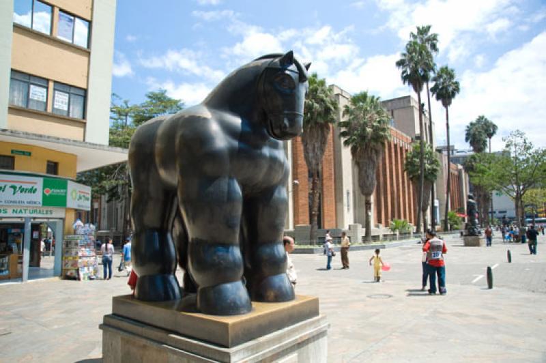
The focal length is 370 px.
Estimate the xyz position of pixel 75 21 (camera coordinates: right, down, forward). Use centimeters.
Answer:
(-754, -611, 1396)

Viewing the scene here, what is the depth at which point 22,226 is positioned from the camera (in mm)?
14883

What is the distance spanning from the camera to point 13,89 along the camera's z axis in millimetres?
12023

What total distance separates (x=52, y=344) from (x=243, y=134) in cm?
473

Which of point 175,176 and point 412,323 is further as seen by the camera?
point 412,323

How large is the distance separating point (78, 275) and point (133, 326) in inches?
463

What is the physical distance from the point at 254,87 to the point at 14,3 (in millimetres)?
13727

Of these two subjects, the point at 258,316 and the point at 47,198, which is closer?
the point at 258,316

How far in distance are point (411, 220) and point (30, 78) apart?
48.8 meters

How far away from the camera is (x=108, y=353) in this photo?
3.03 m

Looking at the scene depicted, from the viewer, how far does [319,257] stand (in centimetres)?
2038

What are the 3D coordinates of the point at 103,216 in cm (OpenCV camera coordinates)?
(-2385, 494, 5144)

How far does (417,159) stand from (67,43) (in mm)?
35125

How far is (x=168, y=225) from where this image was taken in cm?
305

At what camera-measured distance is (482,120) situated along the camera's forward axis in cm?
6159

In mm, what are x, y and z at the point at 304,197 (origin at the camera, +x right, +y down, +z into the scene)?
(2834, 1464, 33375)

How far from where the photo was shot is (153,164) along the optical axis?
295 cm

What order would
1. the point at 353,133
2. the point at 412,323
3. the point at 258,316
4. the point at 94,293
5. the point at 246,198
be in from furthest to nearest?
1. the point at 353,133
2. the point at 94,293
3. the point at 412,323
4. the point at 246,198
5. the point at 258,316

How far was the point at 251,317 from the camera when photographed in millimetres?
2293

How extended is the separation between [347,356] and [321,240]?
84.3 feet

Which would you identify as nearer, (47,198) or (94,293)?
(94,293)

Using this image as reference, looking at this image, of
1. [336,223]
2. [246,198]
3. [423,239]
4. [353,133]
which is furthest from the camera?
[336,223]

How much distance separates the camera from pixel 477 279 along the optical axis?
1134 centimetres
